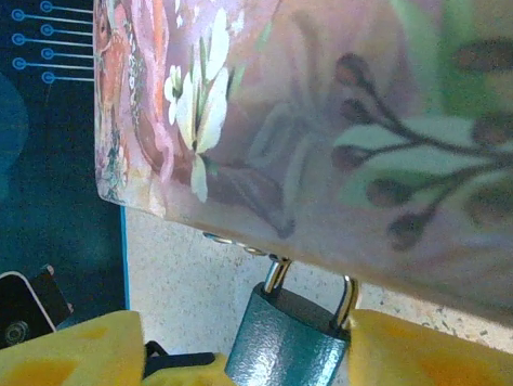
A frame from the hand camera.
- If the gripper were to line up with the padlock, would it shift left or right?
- Right.
